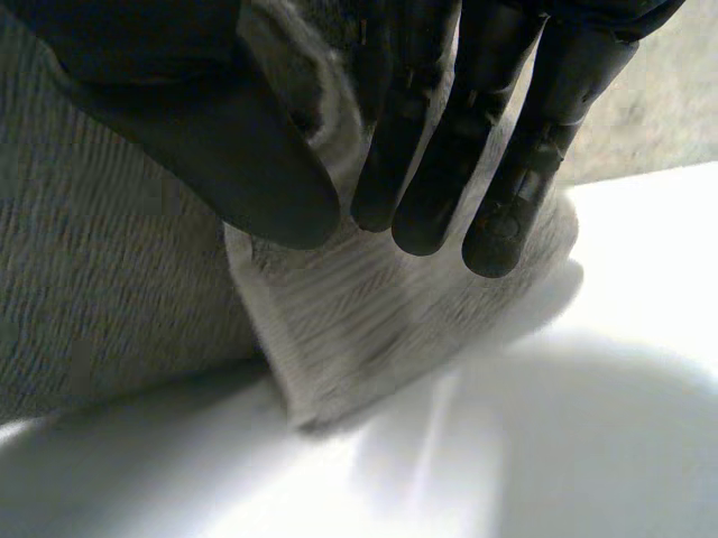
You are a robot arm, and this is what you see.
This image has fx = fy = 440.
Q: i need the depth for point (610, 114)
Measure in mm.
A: 510 millimeters
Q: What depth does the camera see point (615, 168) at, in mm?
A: 525 millimeters
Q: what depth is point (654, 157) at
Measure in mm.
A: 506 millimeters
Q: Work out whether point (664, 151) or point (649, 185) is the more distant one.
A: point (664, 151)
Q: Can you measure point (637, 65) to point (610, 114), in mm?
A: 55 millimeters
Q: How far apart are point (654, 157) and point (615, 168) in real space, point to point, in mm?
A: 41 millimeters
